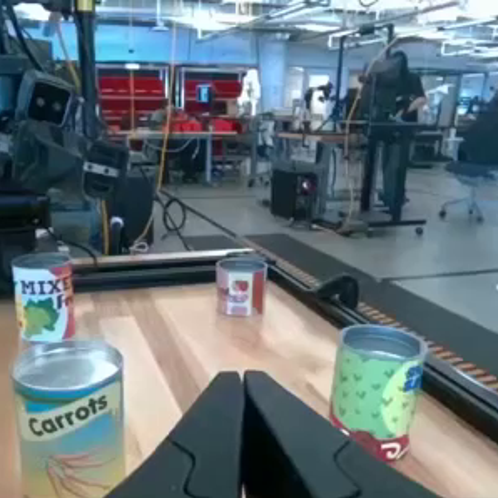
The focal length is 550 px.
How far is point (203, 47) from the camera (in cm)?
486.2
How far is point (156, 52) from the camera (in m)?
4.774
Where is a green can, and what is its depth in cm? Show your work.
Position in the image: (380, 356)
Opposite edges: (333, 385), (415, 398)
Size in the image = √((415 - 333)² + (398 - 385)²) = 83 px
Real size ≈ 5.8 cm
Distance = focal length · real size / size in the image = 550 · 5.8 / 83 = 38.4 cm
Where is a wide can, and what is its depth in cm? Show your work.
Position in the image: (66, 373)
Opposite edges: (16, 423), (122, 420)
Size in the image = √((122 - 16)² + (423 - 420)²) = 106 px
Real size ≈ 6.0 cm
Distance = focal length · real size / size in the image = 550 · 6.0 / 106 = 31.1 cm
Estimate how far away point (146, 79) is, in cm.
469.7
